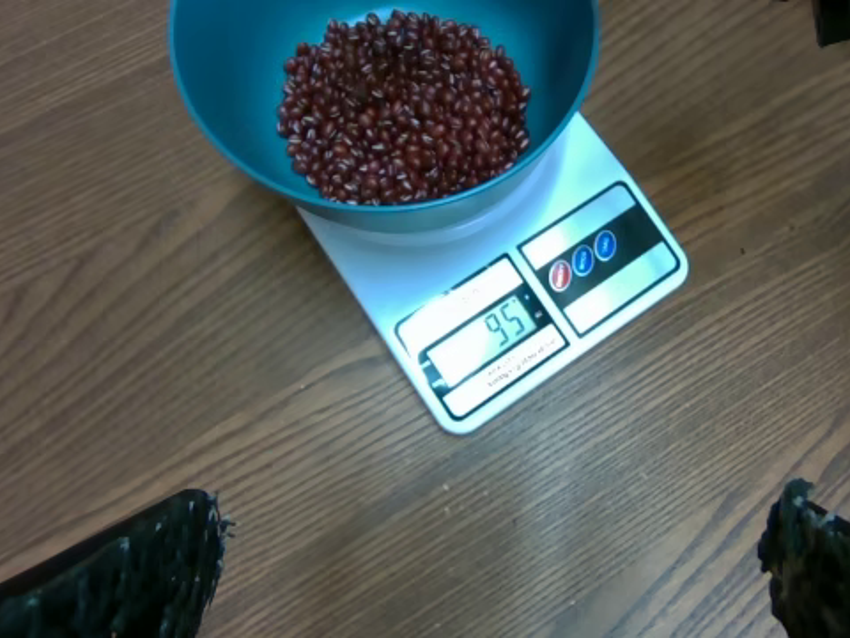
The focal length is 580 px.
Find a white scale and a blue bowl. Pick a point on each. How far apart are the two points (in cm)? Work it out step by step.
White scale: at (493, 295), depth ≈ 28.3 cm
Blue bowl: at (234, 36), depth ≈ 24.7 cm
Difference across the image ≈ 15.7 cm
Depth difference = 28.3 - 24.7 = 3.6 cm
Straight-line distance = sqrt(difference across the image^2 + depth difference^2) = sqrt(15.7^2 + 3.6^2) = 16.1 cm
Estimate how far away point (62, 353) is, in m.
0.287
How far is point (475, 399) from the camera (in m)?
0.275
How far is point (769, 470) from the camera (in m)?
0.288
